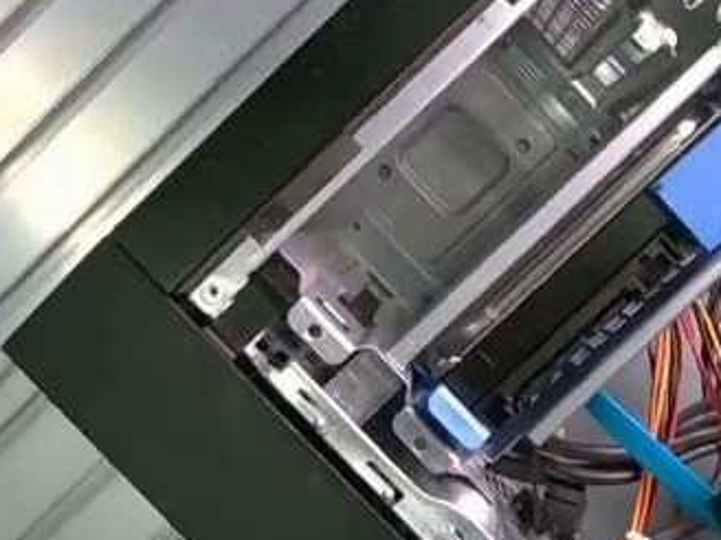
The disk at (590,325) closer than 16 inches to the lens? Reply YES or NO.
YES
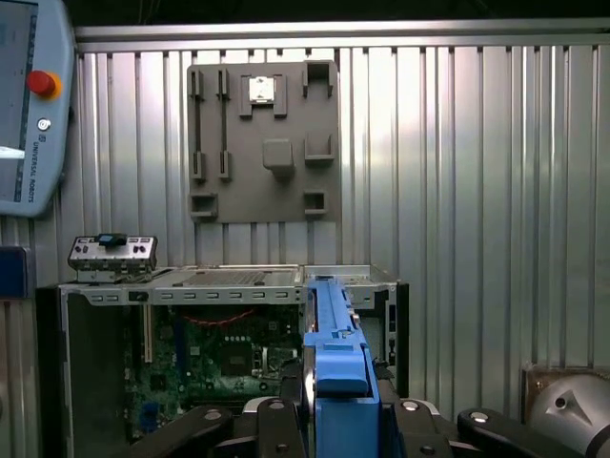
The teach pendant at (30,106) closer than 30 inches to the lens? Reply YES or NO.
YES
